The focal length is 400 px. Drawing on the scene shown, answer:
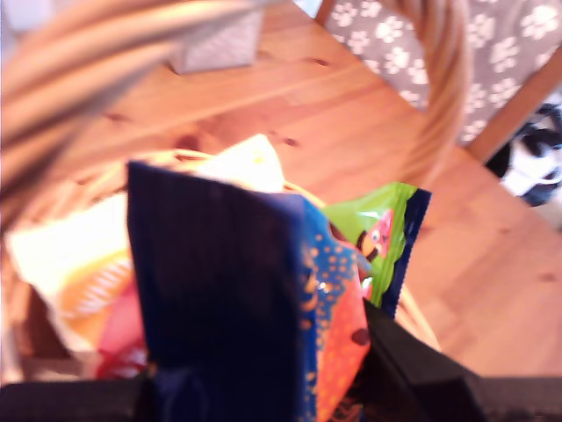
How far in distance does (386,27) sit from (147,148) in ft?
1.142

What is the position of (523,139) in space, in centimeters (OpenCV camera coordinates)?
(71.5, -23.1, 120.6)

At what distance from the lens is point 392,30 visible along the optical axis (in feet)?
1.687

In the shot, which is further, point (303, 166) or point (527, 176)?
point (527, 176)

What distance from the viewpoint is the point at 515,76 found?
430 millimetres

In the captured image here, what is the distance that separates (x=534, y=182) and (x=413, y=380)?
122.3 cm

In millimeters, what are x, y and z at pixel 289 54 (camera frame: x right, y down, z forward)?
(3, -210, 522)

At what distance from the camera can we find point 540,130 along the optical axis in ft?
4.064

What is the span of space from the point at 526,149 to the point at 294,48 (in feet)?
3.118

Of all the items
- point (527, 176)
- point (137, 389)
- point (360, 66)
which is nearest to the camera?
point (137, 389)

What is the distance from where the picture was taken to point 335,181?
40.5 centimetres

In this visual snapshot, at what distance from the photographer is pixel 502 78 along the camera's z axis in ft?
1.442

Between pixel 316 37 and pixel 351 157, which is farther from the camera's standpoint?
pixel 316 37

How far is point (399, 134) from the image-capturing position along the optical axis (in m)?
0.480

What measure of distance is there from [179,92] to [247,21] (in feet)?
0.345

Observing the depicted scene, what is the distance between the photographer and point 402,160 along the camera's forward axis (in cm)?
45.2

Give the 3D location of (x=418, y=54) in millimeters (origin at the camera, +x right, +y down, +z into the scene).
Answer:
(164, -202, 500)

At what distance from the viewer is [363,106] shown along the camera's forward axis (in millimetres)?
495

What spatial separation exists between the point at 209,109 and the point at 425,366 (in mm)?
386

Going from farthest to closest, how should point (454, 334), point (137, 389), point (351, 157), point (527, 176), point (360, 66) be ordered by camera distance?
point (527, 176) → point (360, 66) → point (351, 157) → point (454, 334) → point (137, 389)

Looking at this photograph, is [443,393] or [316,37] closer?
[443,393]

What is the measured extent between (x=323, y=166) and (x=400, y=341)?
33.1 cm

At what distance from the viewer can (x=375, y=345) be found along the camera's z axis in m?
0.093
